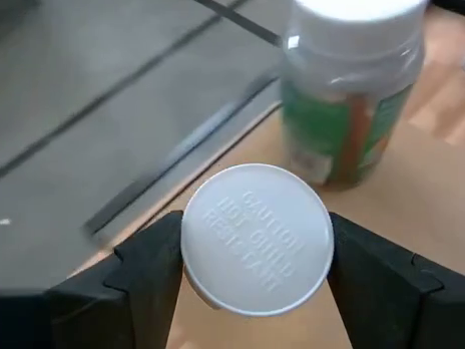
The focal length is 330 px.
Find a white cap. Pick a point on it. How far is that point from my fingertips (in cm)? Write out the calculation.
Where the fingertips would meet: pixel (258, 227), depth: about 11.0 cm
White cap: pixel (257, 222), depth: about 9.4 cm
Forward = object depth - fingertip depth = 9.4 - 11.0 = -1.6 cm
Right of the fingertips: about -0.2 cm
Down from the fingertips: about -0.4 cm
Straight-line distance = sqrt(forward^2 + right^2 + down^2) = sqrt((-1.6)^2 + (-0.2)^2 + (-0.4)^2) = 1.7 cm
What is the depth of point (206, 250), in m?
0.09
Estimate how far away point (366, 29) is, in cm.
11.3
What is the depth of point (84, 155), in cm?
145.1
